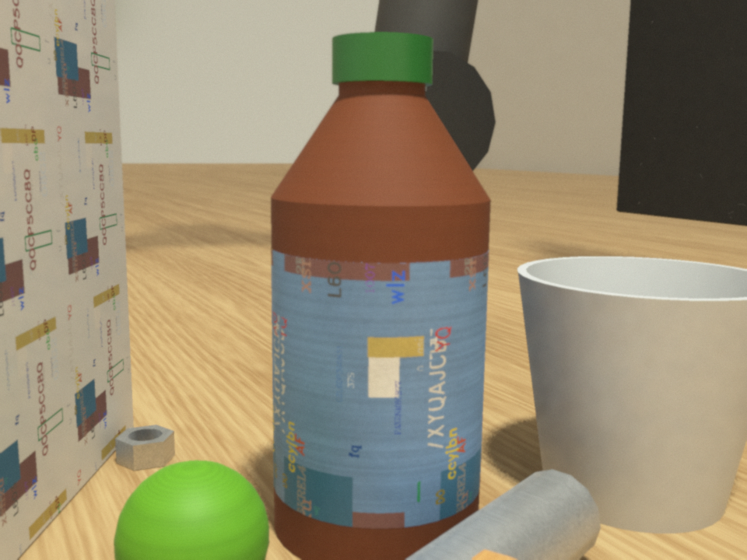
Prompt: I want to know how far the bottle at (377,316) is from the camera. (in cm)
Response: I'd estimate 20.7 cm.

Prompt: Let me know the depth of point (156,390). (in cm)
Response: Its depth is about 38.4 cm.

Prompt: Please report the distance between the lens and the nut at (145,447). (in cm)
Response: 29.0 cm from the camera.

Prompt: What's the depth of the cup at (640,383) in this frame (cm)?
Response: About 23.2 cm.

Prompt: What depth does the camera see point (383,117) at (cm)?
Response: 21.4 cm, roughly.

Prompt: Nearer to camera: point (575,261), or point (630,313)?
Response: Point (630,313) is in front.

